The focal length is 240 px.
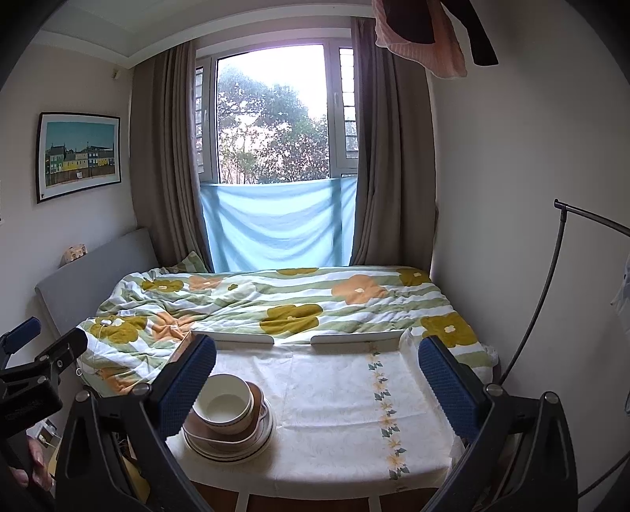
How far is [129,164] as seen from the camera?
131.3 centimetres

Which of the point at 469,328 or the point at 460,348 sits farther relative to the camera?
the point at 469,328

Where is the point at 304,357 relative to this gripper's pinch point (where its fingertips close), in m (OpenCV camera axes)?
(-0.032, 0.195, 0.475)

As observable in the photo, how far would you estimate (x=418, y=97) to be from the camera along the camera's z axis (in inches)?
49.54

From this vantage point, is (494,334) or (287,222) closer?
(494,334)

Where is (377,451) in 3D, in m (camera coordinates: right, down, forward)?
(0.112, 0.330, 0.334)

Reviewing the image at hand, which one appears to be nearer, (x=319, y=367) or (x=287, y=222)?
(x=319, y=367)

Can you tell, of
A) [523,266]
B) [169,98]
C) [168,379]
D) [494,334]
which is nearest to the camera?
[168,379]

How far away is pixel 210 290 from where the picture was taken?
1.354 metres

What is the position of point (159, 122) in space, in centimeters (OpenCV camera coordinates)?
(-114.4, -106.6, 123.9)

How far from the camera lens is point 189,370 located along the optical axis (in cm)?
8.3

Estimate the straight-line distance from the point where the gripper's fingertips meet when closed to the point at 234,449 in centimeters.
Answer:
34.2

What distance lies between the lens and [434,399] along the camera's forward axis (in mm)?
403

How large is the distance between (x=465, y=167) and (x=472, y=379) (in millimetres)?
1373

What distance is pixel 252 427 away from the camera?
0.338 m

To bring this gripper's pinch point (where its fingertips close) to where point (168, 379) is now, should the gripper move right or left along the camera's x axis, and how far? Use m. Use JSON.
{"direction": "left", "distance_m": 0.058}

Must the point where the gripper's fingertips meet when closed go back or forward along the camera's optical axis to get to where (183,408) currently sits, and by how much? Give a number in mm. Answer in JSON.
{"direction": "back", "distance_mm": 56}

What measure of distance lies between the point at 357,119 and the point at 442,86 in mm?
643

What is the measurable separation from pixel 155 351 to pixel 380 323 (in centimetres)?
102.4

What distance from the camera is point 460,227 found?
119.5 centimetres

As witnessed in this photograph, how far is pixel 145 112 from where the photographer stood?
1.180 m

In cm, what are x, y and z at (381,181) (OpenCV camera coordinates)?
(42.6, -56.6, 146.7)

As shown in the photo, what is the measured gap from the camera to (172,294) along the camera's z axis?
1.184 meters

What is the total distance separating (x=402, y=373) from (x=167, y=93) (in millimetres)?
2090

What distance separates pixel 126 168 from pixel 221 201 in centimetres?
85.5

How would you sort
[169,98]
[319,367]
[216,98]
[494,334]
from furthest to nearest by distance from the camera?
[216,98] → [169,98] → [494,334] → [319,367]

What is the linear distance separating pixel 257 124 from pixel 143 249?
4.164ft
